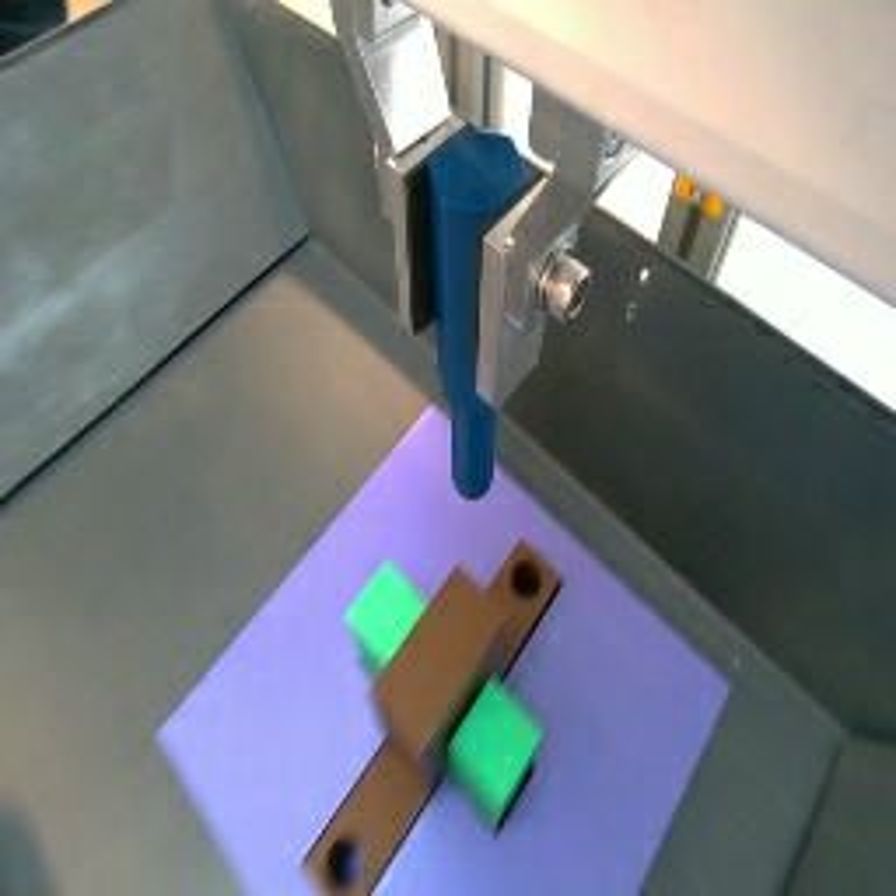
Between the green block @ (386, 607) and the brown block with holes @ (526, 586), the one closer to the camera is the green block.
